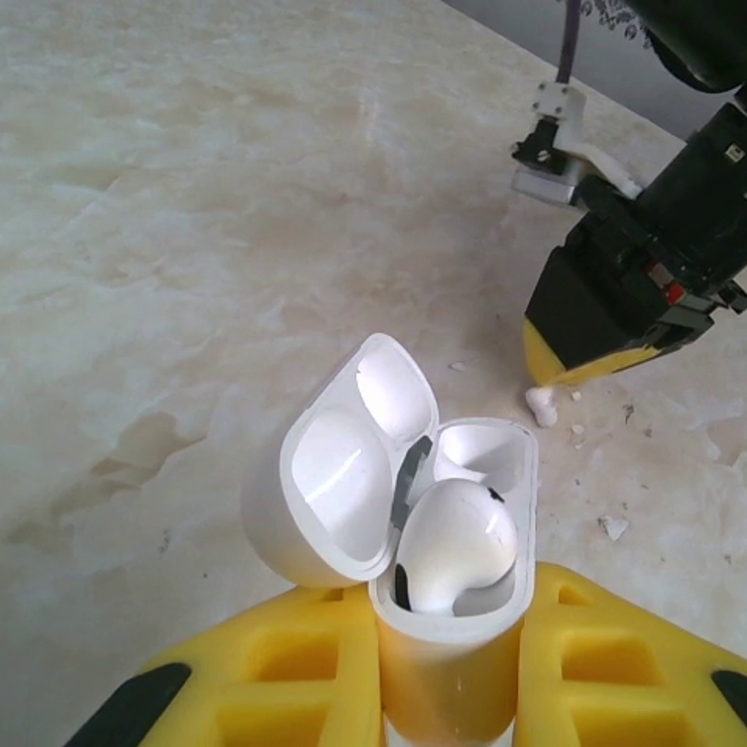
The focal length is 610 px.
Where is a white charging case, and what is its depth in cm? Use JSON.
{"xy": [322, 517], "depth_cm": 7.5}
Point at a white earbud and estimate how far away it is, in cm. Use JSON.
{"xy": [458, 545], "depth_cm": 7.4}
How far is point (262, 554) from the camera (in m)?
0.07
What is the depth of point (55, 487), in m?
0.24
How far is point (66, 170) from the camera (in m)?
0.36
